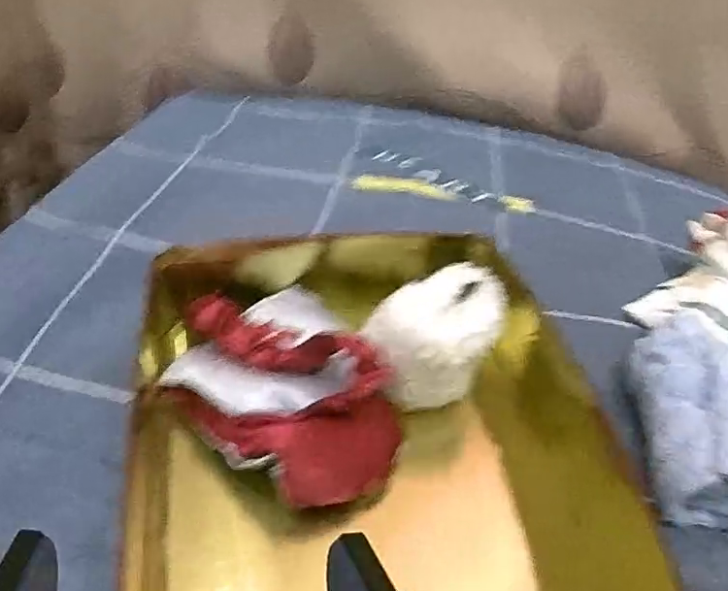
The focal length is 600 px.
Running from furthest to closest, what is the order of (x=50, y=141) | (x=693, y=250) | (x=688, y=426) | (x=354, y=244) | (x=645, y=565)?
1. (x=50, y=141)
2. (x=693, y=250)
3. (x=354, y=244)
4. (x=688, y=426)
5. (x=645, y=565)

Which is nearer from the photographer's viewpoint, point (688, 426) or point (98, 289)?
point (688, 426)

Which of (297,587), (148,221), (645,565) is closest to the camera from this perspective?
(645,565)

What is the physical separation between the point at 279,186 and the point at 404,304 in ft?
0.705

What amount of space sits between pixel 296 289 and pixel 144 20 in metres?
0.417

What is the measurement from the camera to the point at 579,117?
548 mm

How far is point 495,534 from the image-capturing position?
225 millimetres

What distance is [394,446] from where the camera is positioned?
0.786 ft

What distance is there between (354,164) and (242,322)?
0.246 metres

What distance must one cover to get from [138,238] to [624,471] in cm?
31.2

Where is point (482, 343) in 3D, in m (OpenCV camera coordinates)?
(0.051, 0.019, 0.248)

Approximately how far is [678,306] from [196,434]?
289 millimetres

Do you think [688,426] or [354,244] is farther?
[354,244]

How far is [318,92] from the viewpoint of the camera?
584 millimetres

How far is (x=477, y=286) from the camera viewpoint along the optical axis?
26.8cm

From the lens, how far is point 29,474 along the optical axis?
21.8 cm

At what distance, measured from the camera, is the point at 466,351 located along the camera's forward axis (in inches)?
9.66

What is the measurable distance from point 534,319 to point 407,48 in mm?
369

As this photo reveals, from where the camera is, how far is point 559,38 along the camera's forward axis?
20.05 inches

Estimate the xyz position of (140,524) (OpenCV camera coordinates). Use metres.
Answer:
(-0.069, 0.072, 0.168)

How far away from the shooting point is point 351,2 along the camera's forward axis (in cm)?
51.8

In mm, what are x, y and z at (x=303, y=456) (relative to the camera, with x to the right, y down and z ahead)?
(-21, 59, 213)

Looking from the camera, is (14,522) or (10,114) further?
(10,114)
